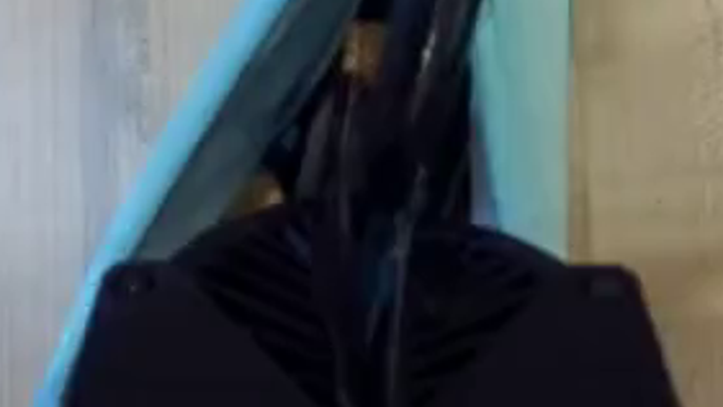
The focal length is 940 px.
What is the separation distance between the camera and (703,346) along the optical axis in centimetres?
28.2

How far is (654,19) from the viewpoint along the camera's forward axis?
0.943 ft

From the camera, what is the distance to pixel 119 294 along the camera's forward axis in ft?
0.472

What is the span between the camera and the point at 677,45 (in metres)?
0.286

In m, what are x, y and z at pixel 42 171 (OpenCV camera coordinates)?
(-0.103, -0.011, 0.305)

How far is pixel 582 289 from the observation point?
0.144 metres

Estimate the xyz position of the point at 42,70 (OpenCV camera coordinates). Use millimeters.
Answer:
(-104, -44, 306)

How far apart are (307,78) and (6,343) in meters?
0.146

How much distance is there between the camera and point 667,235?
0.284 metres

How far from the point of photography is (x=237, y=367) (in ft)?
0.425

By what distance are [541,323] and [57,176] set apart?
0.687 feet

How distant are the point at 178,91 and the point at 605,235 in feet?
0.463

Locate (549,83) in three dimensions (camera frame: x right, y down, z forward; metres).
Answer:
(0.045, -0.029, 0.224)

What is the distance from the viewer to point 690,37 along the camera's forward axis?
286 mm

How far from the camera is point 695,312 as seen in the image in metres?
0.283

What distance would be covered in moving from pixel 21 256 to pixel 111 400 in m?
0.194
